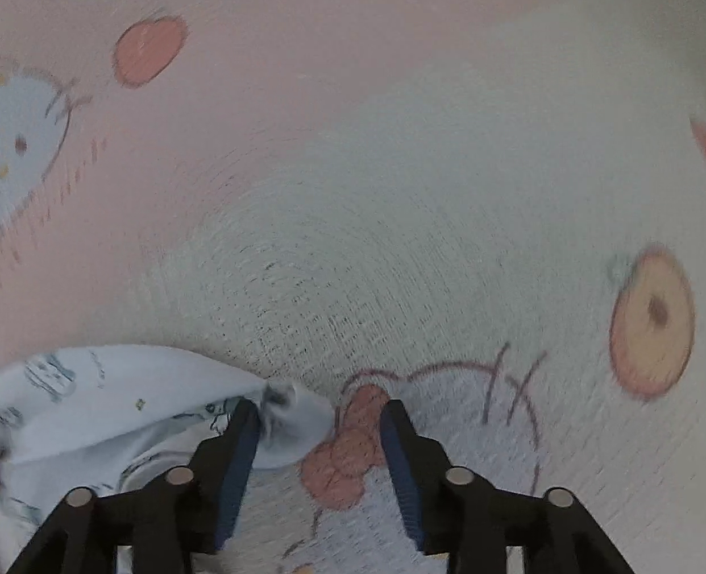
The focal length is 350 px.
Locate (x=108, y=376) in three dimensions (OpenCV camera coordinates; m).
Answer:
(-0.100, 0.036, 0.114)

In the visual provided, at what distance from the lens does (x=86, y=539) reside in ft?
0.14

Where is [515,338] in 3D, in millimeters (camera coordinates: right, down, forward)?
(66, 20, 130)

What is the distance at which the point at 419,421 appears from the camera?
0.13 m

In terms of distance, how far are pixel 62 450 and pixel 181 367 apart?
81 mm

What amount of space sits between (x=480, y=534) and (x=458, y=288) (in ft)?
0.32

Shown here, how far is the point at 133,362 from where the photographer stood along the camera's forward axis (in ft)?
0.38

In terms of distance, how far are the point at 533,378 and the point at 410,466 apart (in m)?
0.07

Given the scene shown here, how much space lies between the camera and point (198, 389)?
0.11 meters

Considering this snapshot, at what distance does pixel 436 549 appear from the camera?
6.0 centimetres

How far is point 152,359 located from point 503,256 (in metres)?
0.15

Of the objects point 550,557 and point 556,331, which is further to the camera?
point 556,331

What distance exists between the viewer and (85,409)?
10.9 cm

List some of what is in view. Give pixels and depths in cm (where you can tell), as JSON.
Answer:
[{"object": "printed bedsheet", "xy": [436, 206]}, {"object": "garment", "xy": [107, 400], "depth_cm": 11.1}]

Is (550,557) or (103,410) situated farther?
(103,410)

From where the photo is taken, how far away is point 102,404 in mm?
111

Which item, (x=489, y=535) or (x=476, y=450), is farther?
(x=476, y=450)

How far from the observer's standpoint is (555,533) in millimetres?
51
